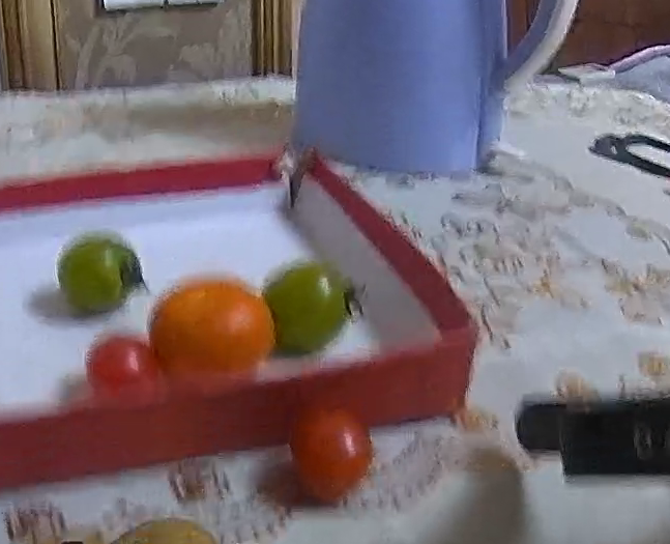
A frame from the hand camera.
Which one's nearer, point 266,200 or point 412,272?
Point 412,272.
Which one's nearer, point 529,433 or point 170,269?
Point 529,433.
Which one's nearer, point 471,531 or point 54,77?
Point 471,531.
